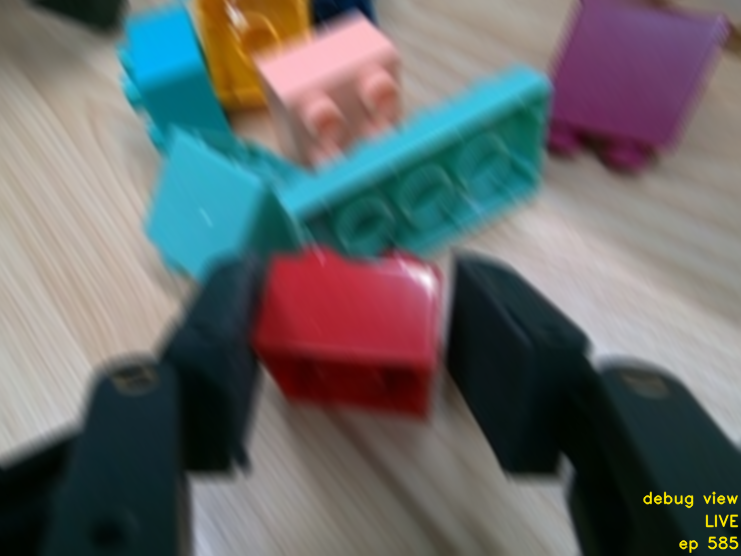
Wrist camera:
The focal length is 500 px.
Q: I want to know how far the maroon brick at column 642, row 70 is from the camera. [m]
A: Roughly 0.116 m
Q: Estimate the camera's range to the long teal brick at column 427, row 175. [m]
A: Roughly 0.110 m
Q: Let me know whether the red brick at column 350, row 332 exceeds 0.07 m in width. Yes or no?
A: No
